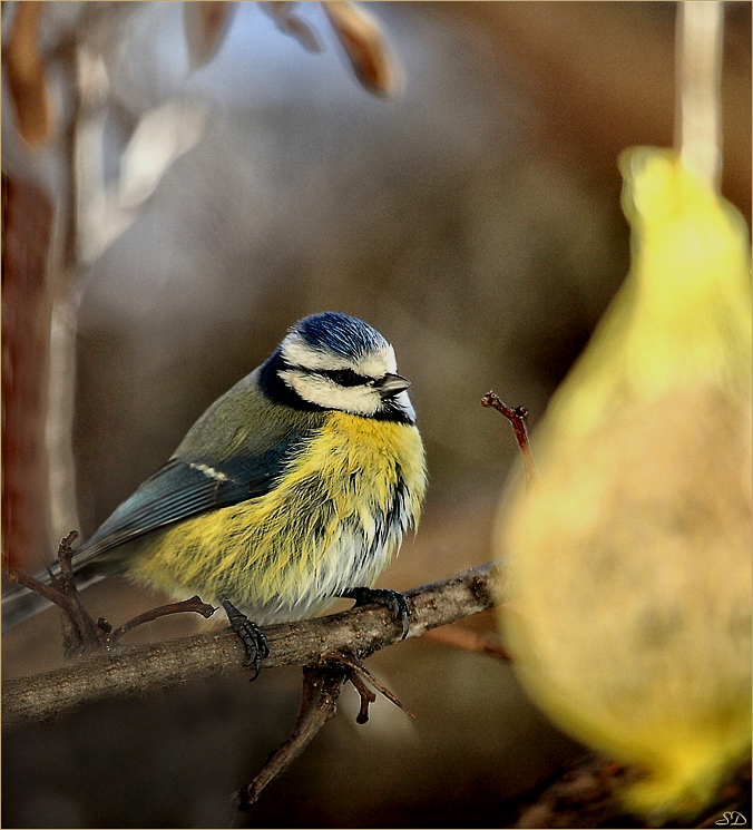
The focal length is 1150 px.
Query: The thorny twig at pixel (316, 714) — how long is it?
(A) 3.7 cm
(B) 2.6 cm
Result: A
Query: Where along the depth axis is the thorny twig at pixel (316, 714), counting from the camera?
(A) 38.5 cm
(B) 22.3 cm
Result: B
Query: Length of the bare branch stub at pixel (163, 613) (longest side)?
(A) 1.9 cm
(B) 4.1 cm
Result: A
